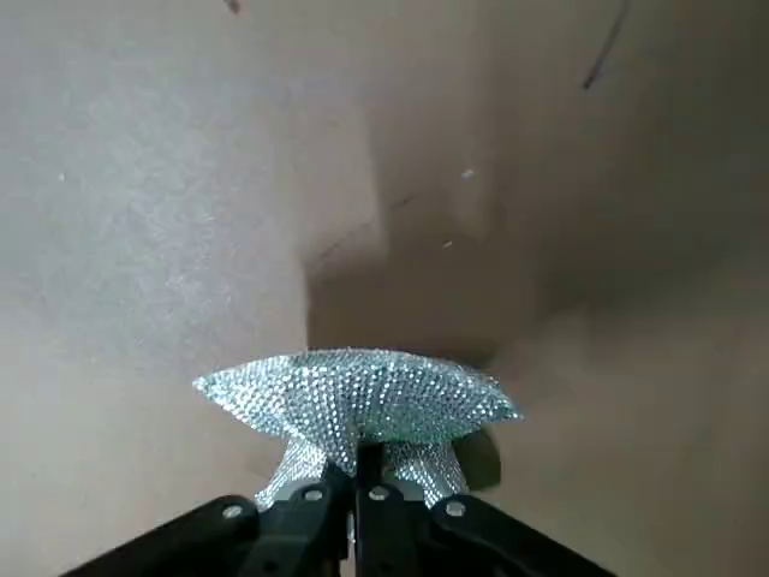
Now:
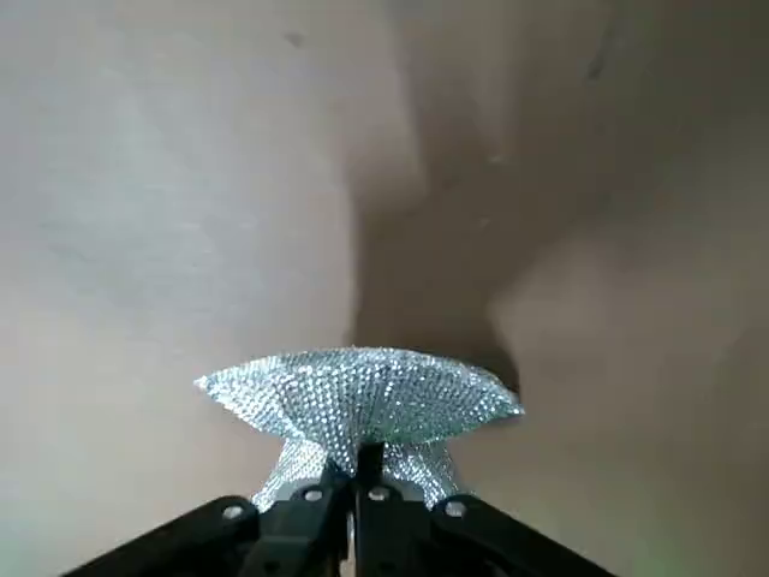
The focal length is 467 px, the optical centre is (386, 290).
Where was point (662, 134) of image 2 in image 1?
[659, 159]
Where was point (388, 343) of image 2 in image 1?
hidden
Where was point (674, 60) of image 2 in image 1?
[679, 72]
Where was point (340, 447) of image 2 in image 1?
moved
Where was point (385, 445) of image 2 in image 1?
moved
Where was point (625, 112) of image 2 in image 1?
[618, 129]
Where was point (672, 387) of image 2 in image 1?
[650, 446]
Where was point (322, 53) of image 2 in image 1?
[260, 26]
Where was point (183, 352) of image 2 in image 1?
[98, 364]
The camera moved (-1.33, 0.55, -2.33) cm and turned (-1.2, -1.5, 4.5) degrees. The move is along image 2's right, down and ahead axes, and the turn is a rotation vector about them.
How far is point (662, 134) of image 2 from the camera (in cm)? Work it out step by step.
Match in image 1: (659, 159)
Lens distortion: small
With the camera's turn undone = (659, 159) rotated by (1.2, 1.5, -4.5) degrees = (666, 124)
Parallax in y = 124 − 134 = -10 px
Pixels from centre = 124 − 290 = -166 px
Depth = (focal length × move down − pixels from centre × move ahead) / parallax = (467 × 0.55 − (-166) × (-2.33)) / (-10) = (256.85 − 386.78) / (-10) = -129.93 / (-10) = 13.0 cm
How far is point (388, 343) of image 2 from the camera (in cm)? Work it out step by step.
Match in image 1: hidden, so can't triangulate
Estimated depth ≈ 18.6 cm
